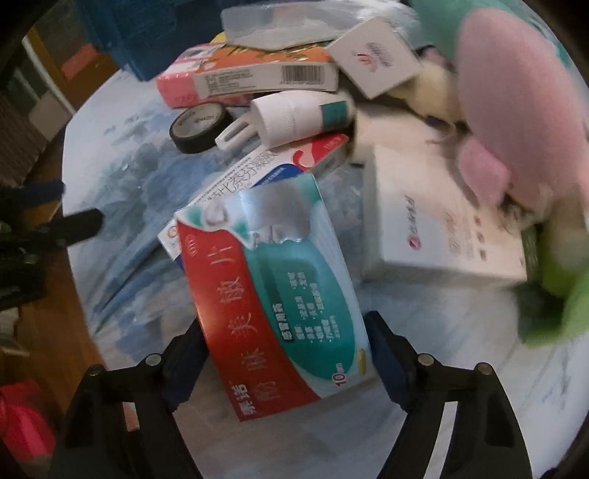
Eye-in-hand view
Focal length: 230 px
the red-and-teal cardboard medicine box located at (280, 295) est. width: 7.2 cm
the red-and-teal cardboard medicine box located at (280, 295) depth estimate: 9.9 cm
